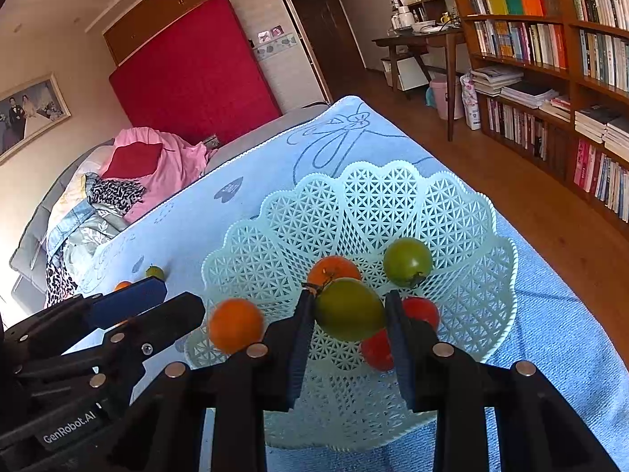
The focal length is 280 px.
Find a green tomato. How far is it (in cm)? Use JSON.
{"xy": [406, 260], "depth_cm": 18.2}
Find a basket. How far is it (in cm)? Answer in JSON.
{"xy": [349, 406], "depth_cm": 13.0}
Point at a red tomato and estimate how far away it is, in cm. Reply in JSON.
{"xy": [421, 309], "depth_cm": 15.6}
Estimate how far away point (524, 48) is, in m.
0.98
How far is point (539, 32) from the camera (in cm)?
81.4
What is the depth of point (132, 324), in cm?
8.6
